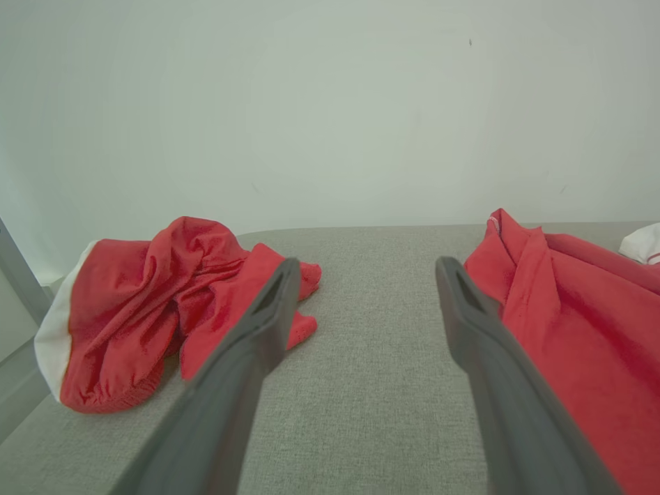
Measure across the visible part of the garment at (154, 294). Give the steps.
Physical size ≈ 17.2 cm
Edge pixels: (72, 408), (209, 221)
Size in pixels = √((209 - 72)² + (408 - 221)²) = 232 px
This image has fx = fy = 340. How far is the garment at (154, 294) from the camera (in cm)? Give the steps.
Depth = focal length × physical size / size in pixels = 340 × 17.2 / 232 = 25.2 cm
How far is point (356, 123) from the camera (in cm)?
59.5
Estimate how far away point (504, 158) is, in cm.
60.3
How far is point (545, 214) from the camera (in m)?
0.643
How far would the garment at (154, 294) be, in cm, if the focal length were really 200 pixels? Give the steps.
Depth = focal length × physical size / size in pixels = 200 × 17.2 / 232 = 14.8 cm
